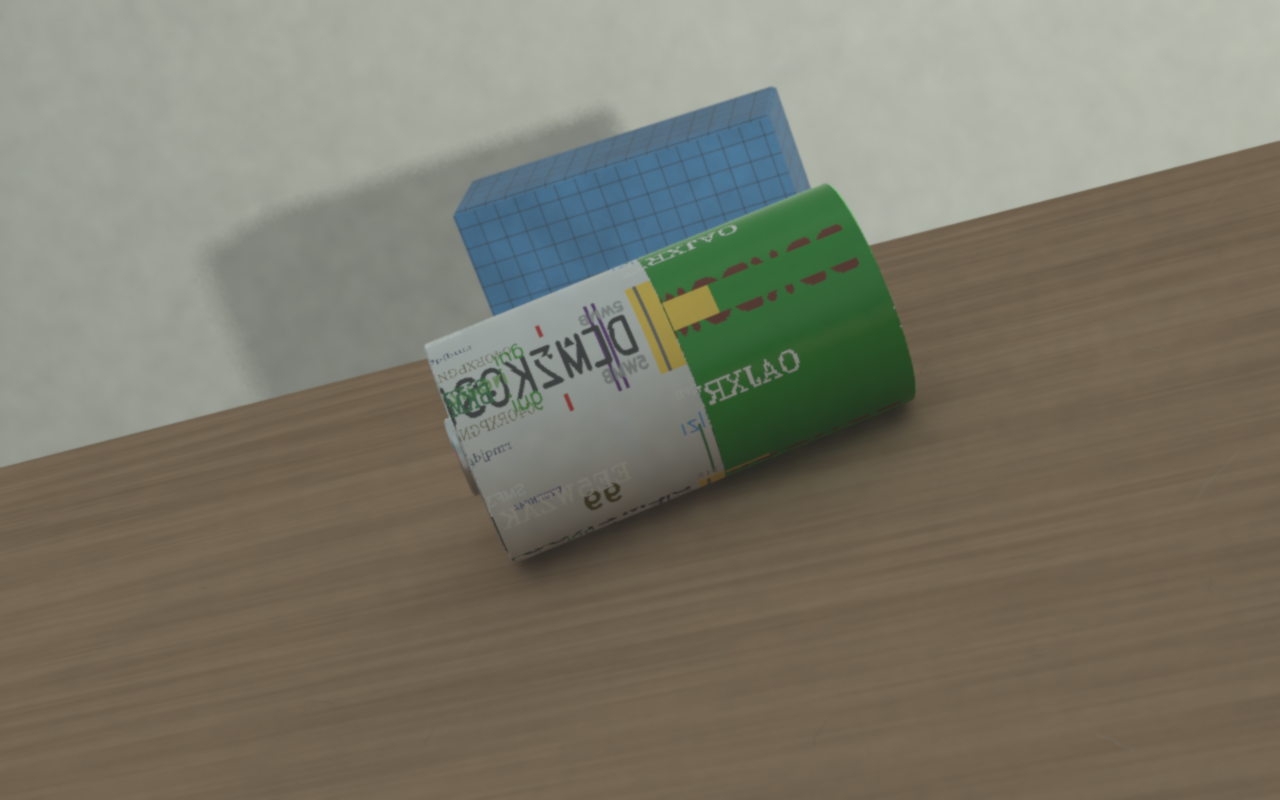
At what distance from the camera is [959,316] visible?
14.16 inches

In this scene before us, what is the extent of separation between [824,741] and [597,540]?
0.256 ft

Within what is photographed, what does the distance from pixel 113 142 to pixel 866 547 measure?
3110mm

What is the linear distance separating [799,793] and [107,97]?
3137 mm

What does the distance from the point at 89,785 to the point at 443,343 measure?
0.076 m

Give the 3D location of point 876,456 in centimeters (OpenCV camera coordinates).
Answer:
(3.2, 0.8, 32.3)

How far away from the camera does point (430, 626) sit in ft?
1.063

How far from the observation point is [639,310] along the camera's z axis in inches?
12.54

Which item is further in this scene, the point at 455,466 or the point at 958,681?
the point at 455,466

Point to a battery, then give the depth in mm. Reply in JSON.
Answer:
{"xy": [672, 371], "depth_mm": 316}

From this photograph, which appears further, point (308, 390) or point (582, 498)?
point (308, 390)

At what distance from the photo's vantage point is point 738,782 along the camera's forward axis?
0.258m

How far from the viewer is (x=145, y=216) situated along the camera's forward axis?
3.331 meters

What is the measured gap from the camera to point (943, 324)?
35.9cm

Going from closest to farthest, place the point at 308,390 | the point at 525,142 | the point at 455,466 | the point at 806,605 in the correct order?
the point at 806,605
the point at 455,466
the point at 308,390
the point at 525,142

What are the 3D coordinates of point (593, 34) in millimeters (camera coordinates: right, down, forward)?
(-60, -469, 3047)

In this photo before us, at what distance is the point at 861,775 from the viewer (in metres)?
0.250

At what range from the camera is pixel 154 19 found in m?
3.193
